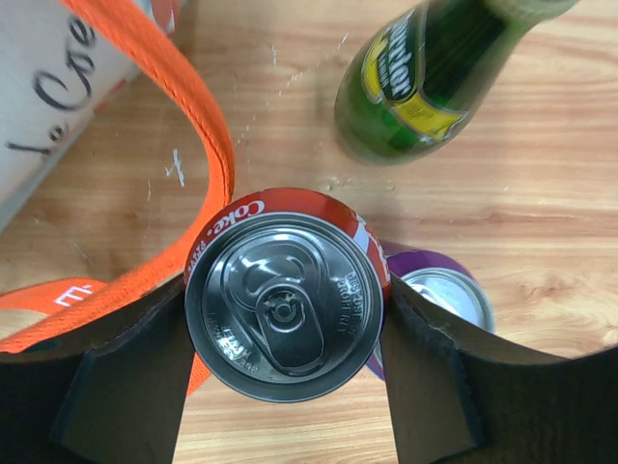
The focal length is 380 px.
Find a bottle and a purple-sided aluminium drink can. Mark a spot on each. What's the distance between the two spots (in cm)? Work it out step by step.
Bottle: pixel (419, 79), depth ~ 13.9 cm
Purple-sided aluminium drink can: pixel (435, 275), depth ~ 15.5 cm
Offset across the image ~ 7.5 cm
Depth offset = 15.5 - 13.9 = 1.6 cm
Distance = sqrt(offset across the image**2 + depth offset**2) = sqrt(7.5**2 + 1.6**2) = 7.7 cm
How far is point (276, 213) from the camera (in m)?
0.10
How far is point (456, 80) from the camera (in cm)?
13.3
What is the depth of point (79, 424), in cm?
6.5
